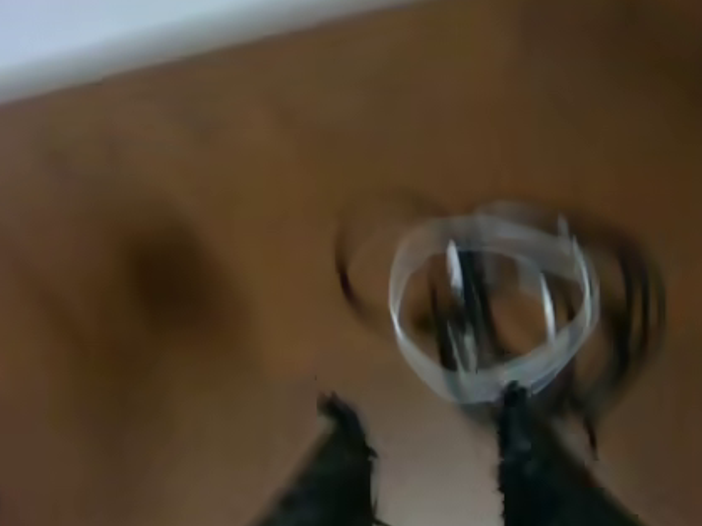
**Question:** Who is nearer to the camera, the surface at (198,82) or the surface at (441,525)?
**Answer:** surface at (441,525)

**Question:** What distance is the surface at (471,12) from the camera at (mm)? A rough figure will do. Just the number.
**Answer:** 483

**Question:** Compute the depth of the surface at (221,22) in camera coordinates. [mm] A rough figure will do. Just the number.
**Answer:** 583

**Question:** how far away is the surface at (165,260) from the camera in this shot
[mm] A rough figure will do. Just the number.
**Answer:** 564

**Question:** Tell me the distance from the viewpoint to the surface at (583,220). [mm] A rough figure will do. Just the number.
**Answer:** 418

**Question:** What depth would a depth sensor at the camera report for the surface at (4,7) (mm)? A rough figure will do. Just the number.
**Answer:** 597

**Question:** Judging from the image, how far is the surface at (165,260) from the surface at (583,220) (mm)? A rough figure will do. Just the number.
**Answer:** 398

